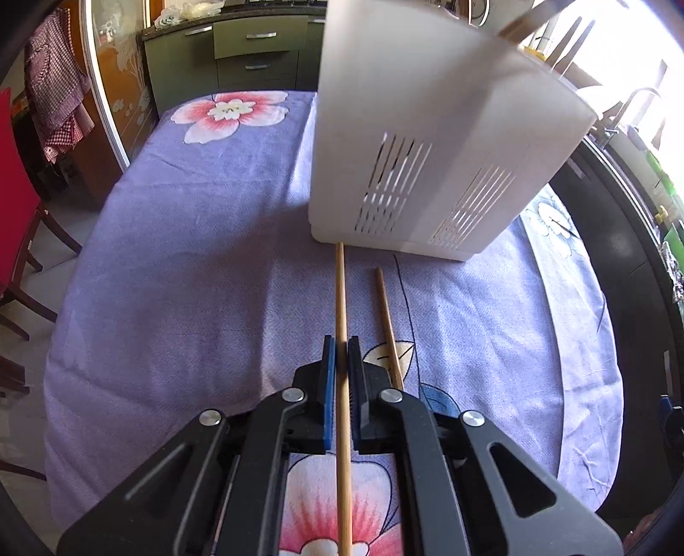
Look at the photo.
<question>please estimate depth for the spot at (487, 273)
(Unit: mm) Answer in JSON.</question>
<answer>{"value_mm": 197}</answer>
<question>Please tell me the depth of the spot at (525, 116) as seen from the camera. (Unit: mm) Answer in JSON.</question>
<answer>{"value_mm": 78}</answer>
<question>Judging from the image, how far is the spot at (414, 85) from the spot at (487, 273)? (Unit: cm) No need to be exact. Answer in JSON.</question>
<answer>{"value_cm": 17}</answer>
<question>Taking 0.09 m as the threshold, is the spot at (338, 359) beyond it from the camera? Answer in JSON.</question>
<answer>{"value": true}</answer>
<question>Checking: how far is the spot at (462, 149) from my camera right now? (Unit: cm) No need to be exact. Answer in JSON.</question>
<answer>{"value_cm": 10}</answer>
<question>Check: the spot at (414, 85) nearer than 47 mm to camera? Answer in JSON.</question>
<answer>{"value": false}</answer>
